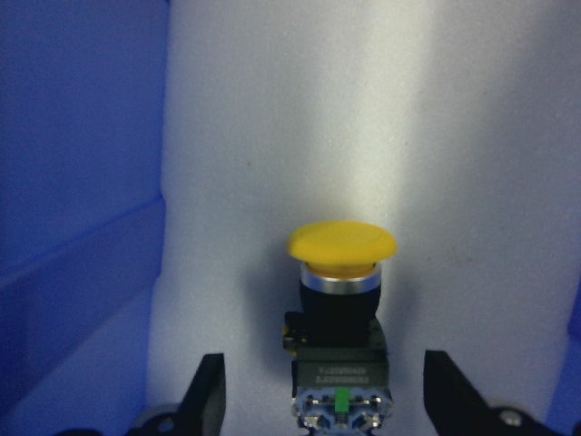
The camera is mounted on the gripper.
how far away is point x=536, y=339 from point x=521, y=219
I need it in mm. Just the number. 53
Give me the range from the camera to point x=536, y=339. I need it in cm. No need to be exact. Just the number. 18
